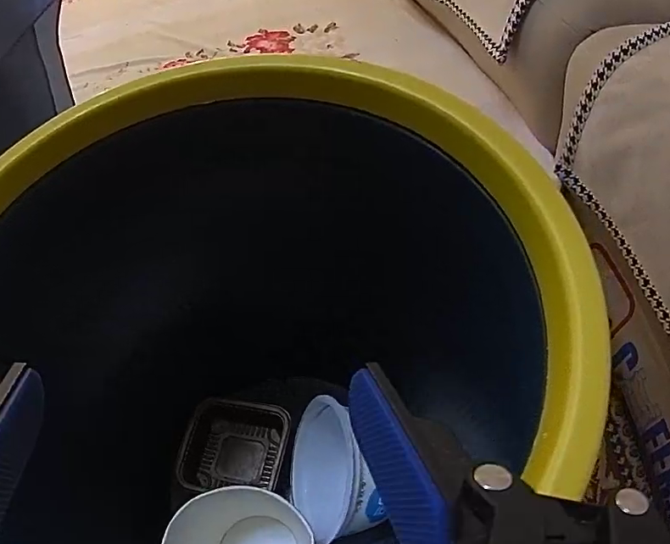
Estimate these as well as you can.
The depth of the spot at pixel (564, 421) is 11.3 cm.
The distance of the spot at pixel (564, 421) from the spot at pixel (559, 330) is about 2.7 cm.
Taking the spot at pixel (192, 163) as the reference, the spot at pixel (570, 32) is farther away by 42.6 cm.
The direct distance between the spot at pixel (192, 163) and the spot at pixel (562, 86) works out to 65.8 cm.
The range from the camera to the spot at pixel (296, 194) is 22.7 cm.
The actual distance between the spot at pixel (296, 194) and the spot at pixel (114, 175) is close to 8.1 cm.
